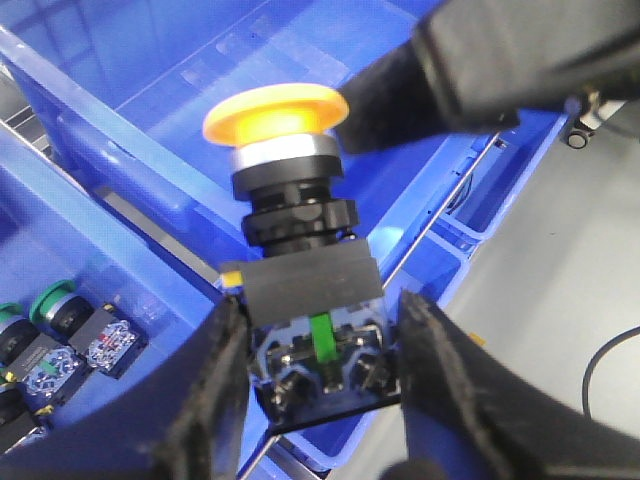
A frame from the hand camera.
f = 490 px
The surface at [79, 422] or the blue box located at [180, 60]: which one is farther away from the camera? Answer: the blue box located at [180, 60]
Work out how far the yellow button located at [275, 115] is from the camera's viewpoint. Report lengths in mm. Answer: 119 mm
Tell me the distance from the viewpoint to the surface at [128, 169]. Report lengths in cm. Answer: 29.4 cm
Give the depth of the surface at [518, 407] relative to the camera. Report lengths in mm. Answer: 68 mm
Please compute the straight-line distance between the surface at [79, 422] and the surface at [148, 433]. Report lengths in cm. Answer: 1.1 cm
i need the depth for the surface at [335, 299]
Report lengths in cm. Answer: 11.5 cm
